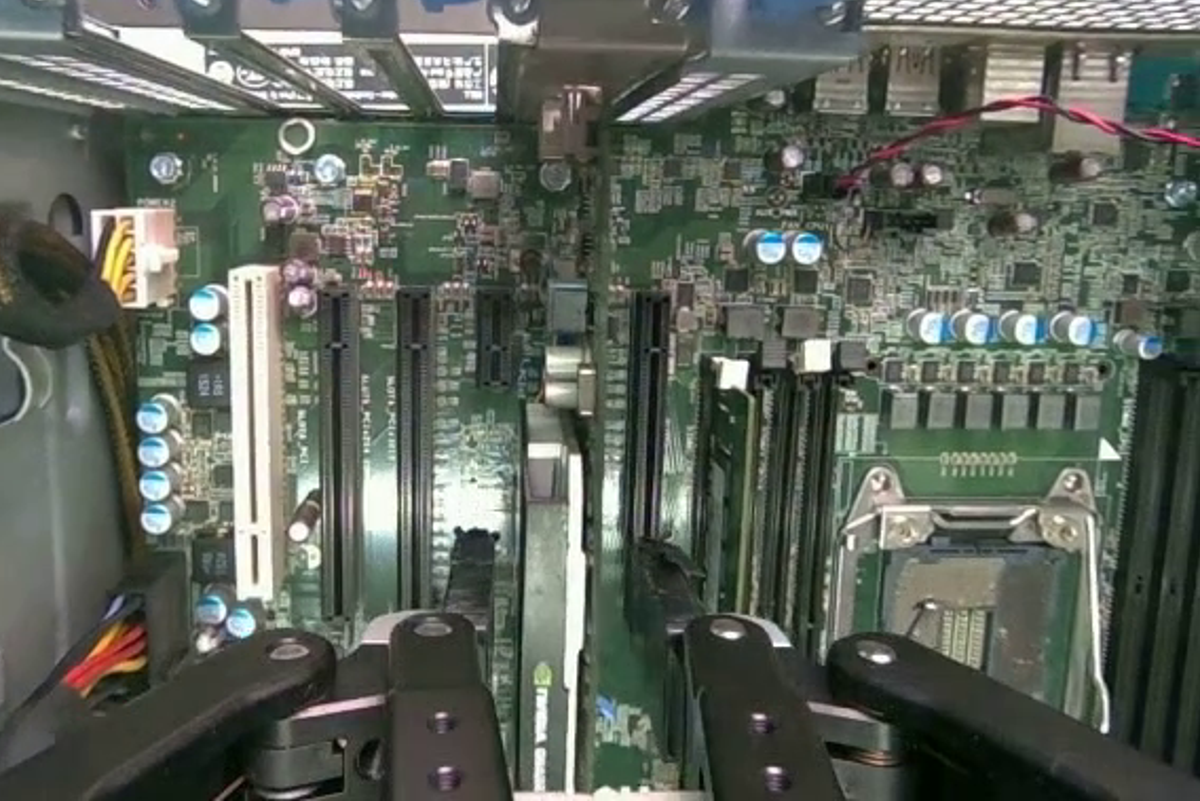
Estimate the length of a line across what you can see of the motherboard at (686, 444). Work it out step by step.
Real size ~ 27.1 cm
Edges: (142, 460), (1131, 431)
Apparent size = sqrt((1131 - 142)**2 + (460 - 431)**2) = 989 px
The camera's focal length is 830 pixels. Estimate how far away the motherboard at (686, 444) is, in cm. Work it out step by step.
Depth = focal length * real size / apparent size = 830 * 27.1 / 989 = 22.7 cm
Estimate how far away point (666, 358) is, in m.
0.220
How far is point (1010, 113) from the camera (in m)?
0.190
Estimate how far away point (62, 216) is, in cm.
19.9
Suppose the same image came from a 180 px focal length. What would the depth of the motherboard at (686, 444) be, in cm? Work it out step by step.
Depth = focal length * real size / apparent size = 180 * 27.1 / 989 = 4.9 cm
